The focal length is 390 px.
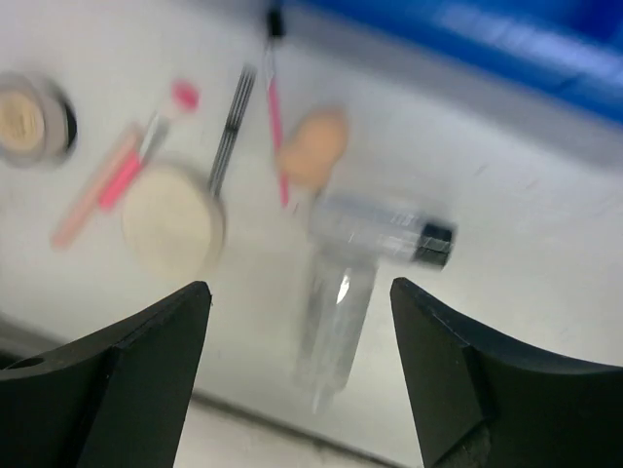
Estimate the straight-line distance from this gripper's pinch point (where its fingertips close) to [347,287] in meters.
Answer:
0.139

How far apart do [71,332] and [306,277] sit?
0.779ft

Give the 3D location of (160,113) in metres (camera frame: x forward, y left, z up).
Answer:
(0.285, 0.114, 0.092)

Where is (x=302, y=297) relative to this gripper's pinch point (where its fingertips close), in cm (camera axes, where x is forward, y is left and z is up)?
(14.6, 0.3, -2.7)

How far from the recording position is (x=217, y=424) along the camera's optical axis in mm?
338

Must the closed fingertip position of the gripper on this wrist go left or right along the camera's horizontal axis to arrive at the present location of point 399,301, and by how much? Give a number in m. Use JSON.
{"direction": "right", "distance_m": 0.035}

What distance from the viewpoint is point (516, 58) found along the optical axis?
183mm

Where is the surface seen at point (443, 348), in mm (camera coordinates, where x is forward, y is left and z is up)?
(90, -30, -26)

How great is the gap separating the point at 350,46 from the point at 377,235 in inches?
4.86

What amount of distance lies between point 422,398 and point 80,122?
1.056 ft

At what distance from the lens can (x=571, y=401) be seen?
47mm

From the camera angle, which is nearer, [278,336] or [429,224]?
[429,224]

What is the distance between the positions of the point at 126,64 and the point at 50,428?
29.1 centimetres

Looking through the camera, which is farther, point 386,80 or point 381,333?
point 381,333

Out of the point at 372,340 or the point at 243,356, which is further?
the point at 243,356

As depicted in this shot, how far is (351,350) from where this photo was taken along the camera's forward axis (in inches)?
11.60

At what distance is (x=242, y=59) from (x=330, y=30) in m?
0.063

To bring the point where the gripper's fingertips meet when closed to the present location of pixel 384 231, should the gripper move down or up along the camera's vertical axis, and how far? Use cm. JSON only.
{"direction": "up", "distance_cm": 2.2}

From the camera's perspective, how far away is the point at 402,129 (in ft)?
0.825

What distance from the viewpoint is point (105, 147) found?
30.3cm

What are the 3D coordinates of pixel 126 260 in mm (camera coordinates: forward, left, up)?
(323, 158, -20)

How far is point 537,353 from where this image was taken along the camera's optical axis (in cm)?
7.6

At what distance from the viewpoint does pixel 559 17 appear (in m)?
0.216

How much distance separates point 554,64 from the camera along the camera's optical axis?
176 millimetres

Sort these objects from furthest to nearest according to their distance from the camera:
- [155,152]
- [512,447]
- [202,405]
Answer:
1. [202,405]
2. [155,152]
3. [512,447]

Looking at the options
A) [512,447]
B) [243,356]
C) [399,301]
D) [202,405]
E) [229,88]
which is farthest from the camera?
[202,405]

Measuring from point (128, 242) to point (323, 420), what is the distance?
21.5 cm
